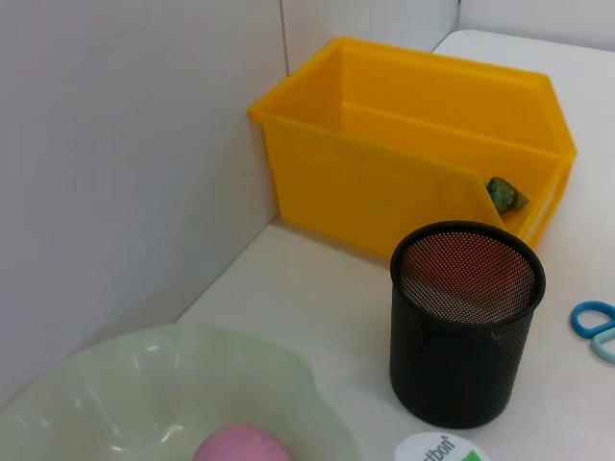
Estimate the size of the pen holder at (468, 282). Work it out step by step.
Physical size ≈ 12.8 cm
Opposite edges: (466, 428), (468, 222)
Size in pixels = √((468 - 466)² + (428 - 222)²) = 206 px
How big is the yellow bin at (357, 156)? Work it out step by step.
Physical size ≈ 24.6 cm
Opposite edges: (263, 128), (565, 184)
Size in pixels = √((565 - 263)² + (184 - 128)²) = 307 px
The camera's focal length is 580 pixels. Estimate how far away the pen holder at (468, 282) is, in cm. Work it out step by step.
Distance = focal length × physical size / size in pixels = 580 × 12.8 / 206 = 36.0 cm
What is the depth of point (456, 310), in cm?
39.0
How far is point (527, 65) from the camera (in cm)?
70.5
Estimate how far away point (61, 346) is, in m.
0.36
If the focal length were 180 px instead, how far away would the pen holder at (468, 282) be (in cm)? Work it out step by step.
Distance = focal length × physical size / size in pixels = 180 × 12.8 / 206 = 11.2 cm
